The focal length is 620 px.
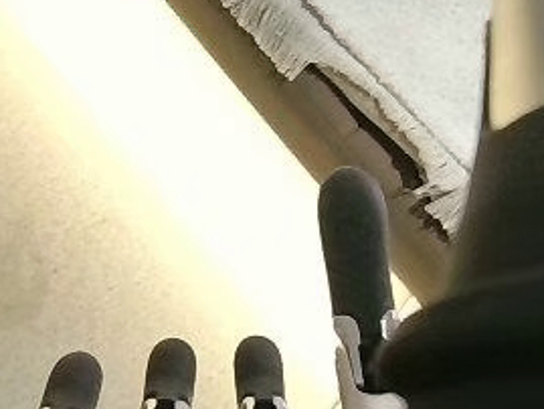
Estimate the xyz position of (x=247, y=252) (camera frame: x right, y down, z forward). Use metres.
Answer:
(-0.026, 0.051, 0.677)

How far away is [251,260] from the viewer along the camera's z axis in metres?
0.68

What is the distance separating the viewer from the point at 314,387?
2.218 feet

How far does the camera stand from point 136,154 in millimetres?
650

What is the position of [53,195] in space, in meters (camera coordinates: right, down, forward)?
(-0.220, -0.009, 0.611)

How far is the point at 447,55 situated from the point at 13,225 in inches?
16.47

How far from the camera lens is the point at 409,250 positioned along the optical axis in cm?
59.7

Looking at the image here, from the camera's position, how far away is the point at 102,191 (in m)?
0.63

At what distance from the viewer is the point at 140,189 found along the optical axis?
0.65 metres

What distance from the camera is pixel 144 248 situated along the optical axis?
635 mm

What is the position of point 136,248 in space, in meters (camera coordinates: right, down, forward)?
(-0.139, 0.045, 0.632)

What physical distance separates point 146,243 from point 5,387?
0.628 feet

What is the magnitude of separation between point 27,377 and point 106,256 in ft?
0.45

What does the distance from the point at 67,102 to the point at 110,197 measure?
10.9cm

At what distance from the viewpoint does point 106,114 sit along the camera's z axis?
2.118ft

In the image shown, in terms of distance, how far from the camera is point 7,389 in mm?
561

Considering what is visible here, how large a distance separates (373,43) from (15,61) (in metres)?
0.37

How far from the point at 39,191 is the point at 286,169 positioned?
0.857 feet
